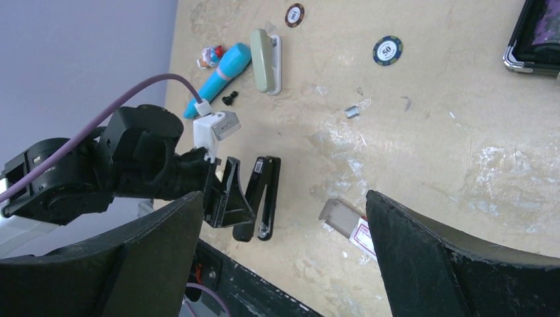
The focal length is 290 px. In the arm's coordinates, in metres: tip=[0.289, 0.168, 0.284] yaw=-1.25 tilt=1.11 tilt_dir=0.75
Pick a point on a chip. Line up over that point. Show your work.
Chip: pixel (387, 49)
Spot straight below the gripper: (423, 207)
Offset right in the picture ≈ -0.025 m
Offset up in the picture ≈ 0.211 m
Picture right, in the arm's axes = (cos(yaw), sin(yaw)) = (cos(-1.25), sin(-1.25)) = (0.315, -0.949)
Picture up, in the arm's axes = (-sin(yaw), cos(yaw)) = (0.949, 0.315)
Move = offset right × picture right + offset up × picture up = -0.025 × (0.315, -0.949) + 0.211 × (0.949, 0.315) = (0.192, 0.090) m
Goal = tip + move = (0.289, 0.168) + (0.192, 0.090) = (0.481, 0.258) m
Distance to move = √(0.192² + 0.090²) = 0.212 m
Lined up before moving (within 0.02 m)? 0.212 ≥ 0.02, so no
